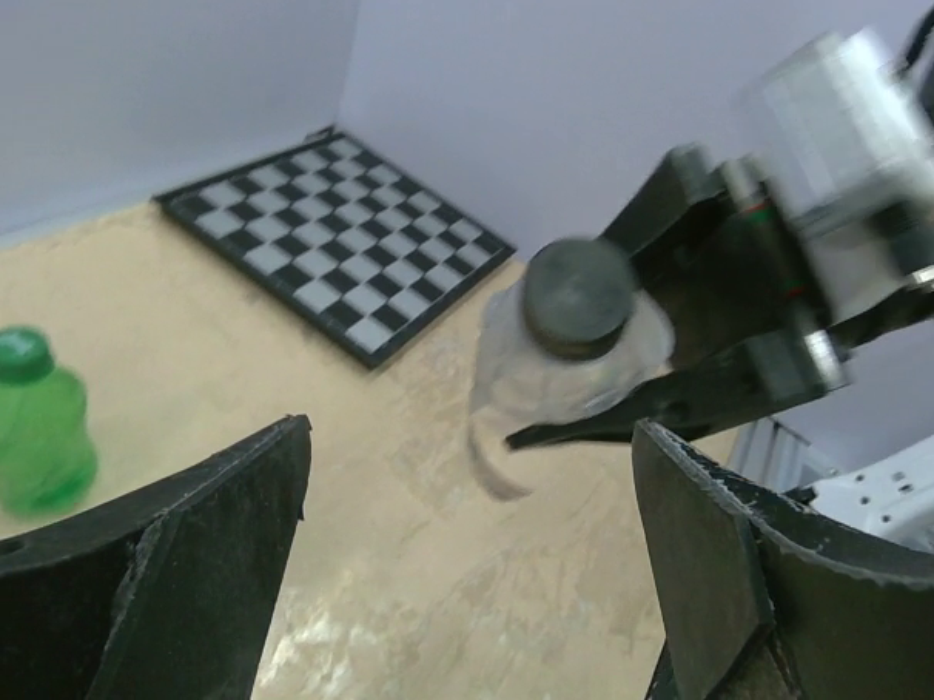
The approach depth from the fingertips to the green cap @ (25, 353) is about 13.4 cm.
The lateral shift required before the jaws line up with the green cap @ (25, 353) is 25.8 cm to the left.
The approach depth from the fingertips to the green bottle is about 11.4 cm.
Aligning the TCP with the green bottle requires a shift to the left.
